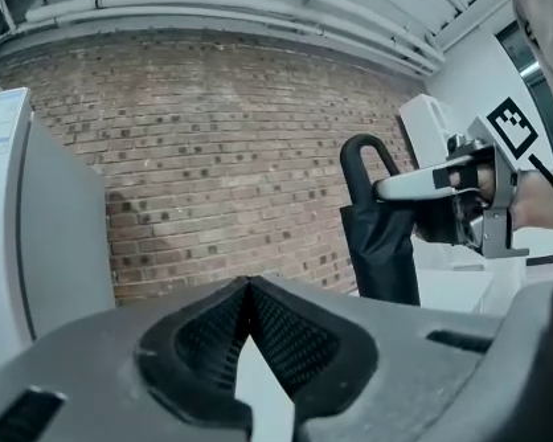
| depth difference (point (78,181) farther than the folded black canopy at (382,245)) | 19.1 centimetres |
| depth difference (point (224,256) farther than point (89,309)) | 47.3 centimetres |
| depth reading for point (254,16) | 87.3 centimetres |
